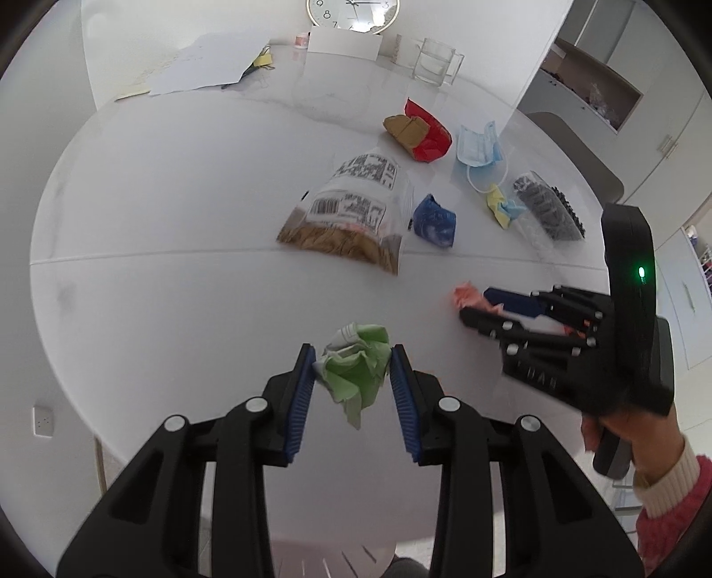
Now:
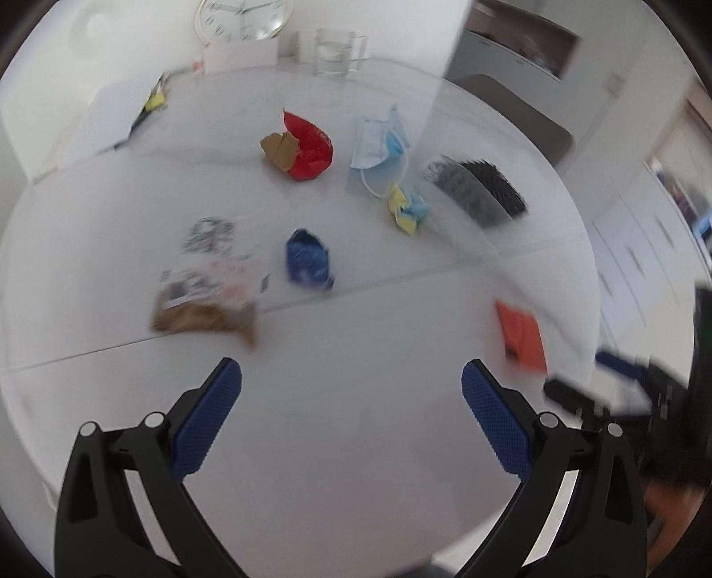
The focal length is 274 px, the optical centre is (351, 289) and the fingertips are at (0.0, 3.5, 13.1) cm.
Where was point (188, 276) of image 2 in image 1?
[346, 196]
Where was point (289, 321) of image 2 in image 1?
[417, 264]
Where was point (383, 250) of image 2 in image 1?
[484, 234]
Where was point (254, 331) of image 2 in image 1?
[398, 261]
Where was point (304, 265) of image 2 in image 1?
[435, 222]
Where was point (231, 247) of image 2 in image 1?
[391, 184]
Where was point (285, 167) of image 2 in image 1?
[410, 145]
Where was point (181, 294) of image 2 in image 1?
[332, 211]
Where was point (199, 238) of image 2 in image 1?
[365, 167]
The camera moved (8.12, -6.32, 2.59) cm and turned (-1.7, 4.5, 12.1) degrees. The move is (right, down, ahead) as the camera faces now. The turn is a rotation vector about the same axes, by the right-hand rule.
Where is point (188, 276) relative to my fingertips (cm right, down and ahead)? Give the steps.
Same point in image 1: (346, 196)
Lens distortion: too large to triangulate
Depth ≈ 17.2 cm
Right of the camera ≈ -11.7 cm
Down from the camera ≈ -0.9 cm
From the fingertips = (right, down, depth) - fingertips = (-11.7, -0.9, 17.2) - (0.0, 3.5, 13.1) = (-11.7, -4.4, 4.1) cm
If I closed now, would that point be between the fingertips? no
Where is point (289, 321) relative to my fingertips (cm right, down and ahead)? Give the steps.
Same point in image 1: (417, 264)
Lens distortion: small
Corrected for the turn = (417, 264) rotated by (1.7, -4.5, -12.1) degrees = (388, 245)
Parallax in x = 388 - 289 = 99 px
Pixels from centre = 388 - 351 = 37 px
Depth = (focal length × move right - pixels from centre × move ahead) / parallax = (274 × 8.12 - 37 × 2.59) / 99 = (2224.88 - 95.83) / 99 = 2129.05 / 99 = 21.5 cm
Right of the camera ≈ -5.0 cm
Down from the camera ≈ 2.5 cm
From the fingertips = (right, down, depth) - fingertips = (-5.0, 2.5, 21.5) - (0.0, 3.5, 13.1) = (-5.0, -1.0, 8.4) cm
If I closed now, would that point be between the fingertips? no
